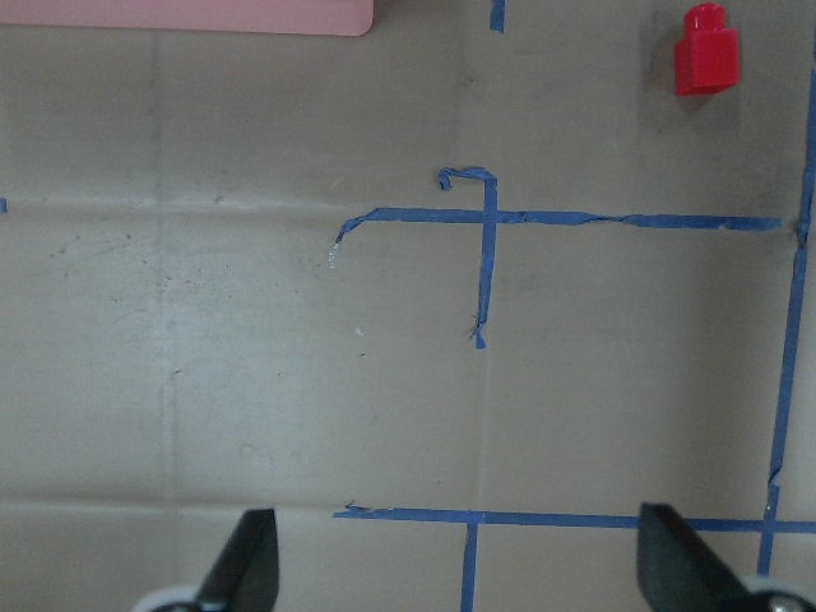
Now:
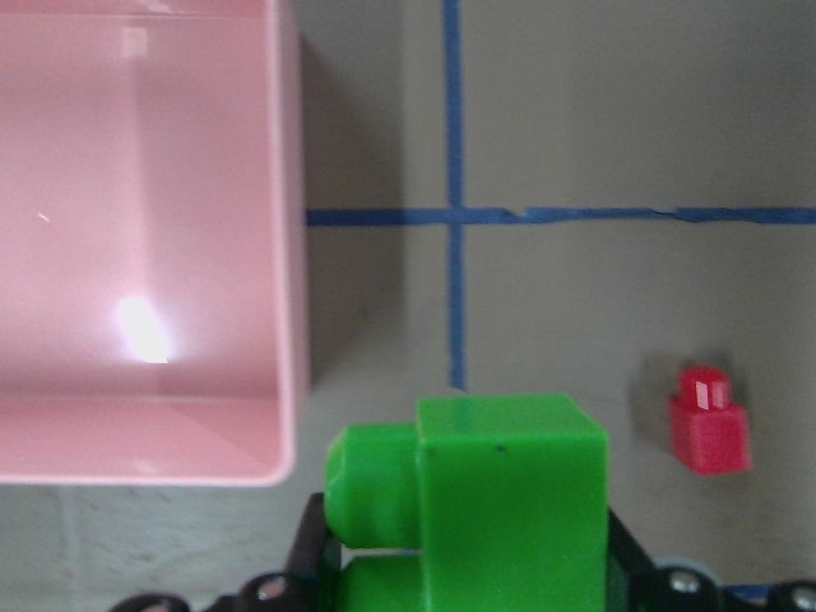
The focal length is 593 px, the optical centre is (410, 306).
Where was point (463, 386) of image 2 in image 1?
[503, 27]
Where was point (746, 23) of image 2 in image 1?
out of view
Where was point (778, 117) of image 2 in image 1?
out of view
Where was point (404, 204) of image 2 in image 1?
out of view
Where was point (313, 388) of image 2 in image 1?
[378, 23]
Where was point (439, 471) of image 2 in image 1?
moved
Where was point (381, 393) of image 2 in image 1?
[435, 30]
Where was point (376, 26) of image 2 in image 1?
out of view
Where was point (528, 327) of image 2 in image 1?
out of view
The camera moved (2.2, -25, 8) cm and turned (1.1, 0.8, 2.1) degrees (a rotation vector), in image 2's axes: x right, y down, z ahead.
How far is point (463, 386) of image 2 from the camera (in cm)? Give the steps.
Same point in image 1: (503, 27)
Lens distortion: small
With the camera's turn undone = (503, 27) rotated by (-1.1, -0.8, -2.1) degrees = (484, 38)
Parallax in y = 38 − 386 = -348 px
Pixels from centre = 38 − 306 = -268 px
Depth = (focal length × move down − pixels from centre × move ahead) ÷ parallax = (593 × (-25) − (-268) × 8) ÷ (-348) = (-14825 − (-2144)) ÷ (-348) = -12681 ÷ (-348) = 36.4 cm
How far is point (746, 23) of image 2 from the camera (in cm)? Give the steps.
Same point in image 1: out of view, so can't triangulate
Depth by eye ≈ 34.0 cm
